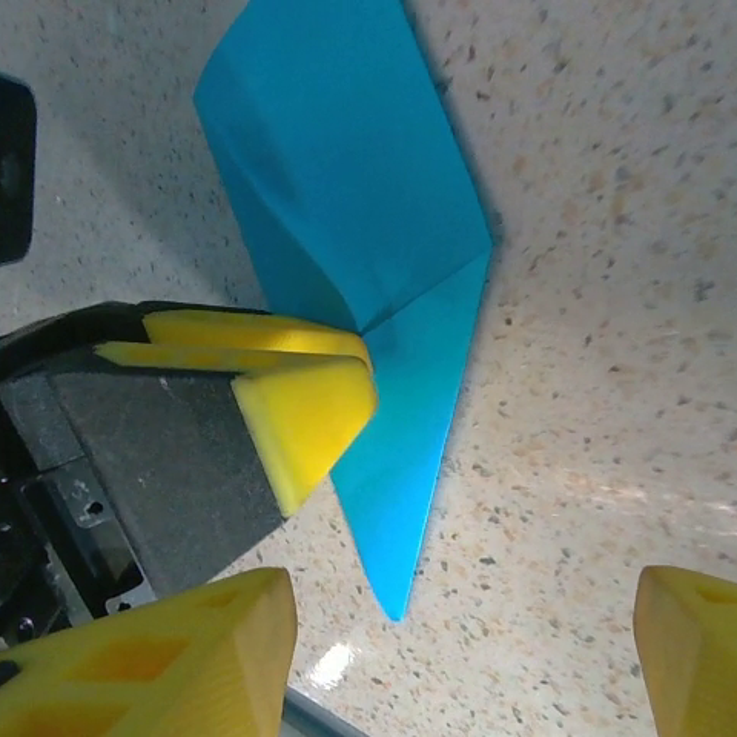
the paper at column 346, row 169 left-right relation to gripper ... left
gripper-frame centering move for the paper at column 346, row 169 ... 3.4 centimetres to the left, 4.9 centimetres up
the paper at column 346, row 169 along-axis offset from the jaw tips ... 11.4 centimetres
